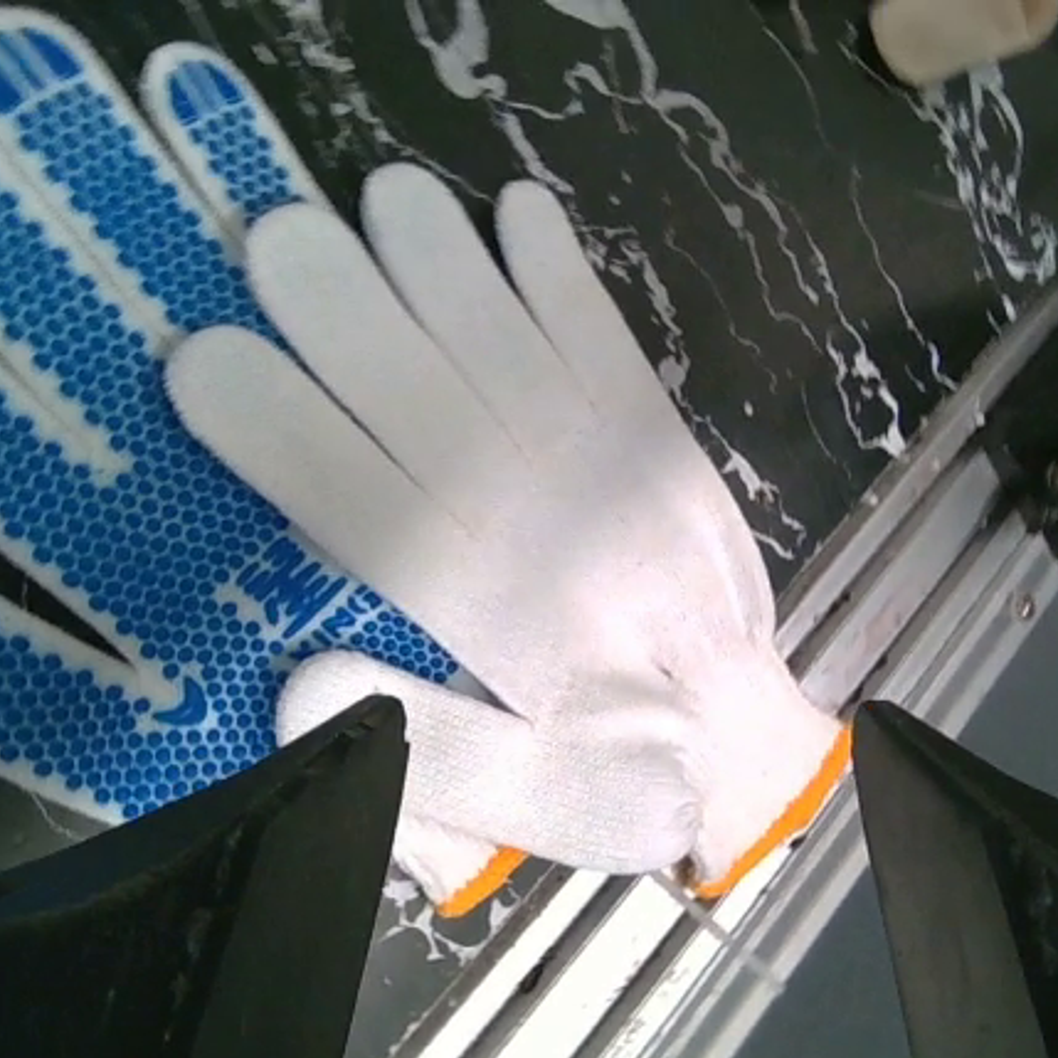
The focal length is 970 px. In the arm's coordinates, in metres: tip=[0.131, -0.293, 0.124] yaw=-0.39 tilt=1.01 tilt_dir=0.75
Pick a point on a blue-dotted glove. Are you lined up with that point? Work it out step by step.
Blue-dotted glove: pixel (60, 447)
Where the gripper would land if it went straight down: (402, 681)
Offset right in the image ≈ -0.072 m
Offset up in the image ≈ 0.051 m
Image right, in the arm's axes = (cos(yaw), sin(yaw)) = (cos(-0.39), sin(-0.39)) = (0.925, -0.380)
Image up, in the arm's axes = (-sin(yaw), cos(yaw)) = (0.380, 0.925)
Move = offset right × image right + offset up × image up = -0.072 × (0.925, -0.380) + 0.051 × (0.380, 0.925) = (-0.047, 0.075) m
New position = tip + move = (0.131, -0.293) + (-0.047, 0.075) = (0.084, -0.218) m
Distance to move = √((-0.047)² + 0.075²) = 0.089 m
Lined up (within 0.02 m)? 0.089 ≥ 0.02, so no
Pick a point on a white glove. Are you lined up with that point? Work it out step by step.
White glove: pixel (553, 565)
Where the gripper would land if it went straight down: (402, 681)
Offset right in the image ≈ 0.042 m
Offset up in the image ≈ 0.029 m
Image right, in the arm's axes = (cos(yaw), sin(yaw)) = (cos(-0.39), sin(-0.39)) = (0.925, -0.380)
Image up, in the arm's axes = (-sin(yaw), cos(yaw)) = (0.380, 0.925)
Move = offset right × image right + offset up × image up = 0.042 × (0.925, -0.380) + 0.029 × (0.380, 0.925) = (0.050, 0.011) m
New position = tip + move = (0.131, -0.293) + (0.050, 0.011) = (0.181, -0.282) m
Distance to move = √(0.050² + 0.011²) = 0.051 m
Lined up (within 0.02 m)? 0.051 ≥ 0.02, so no
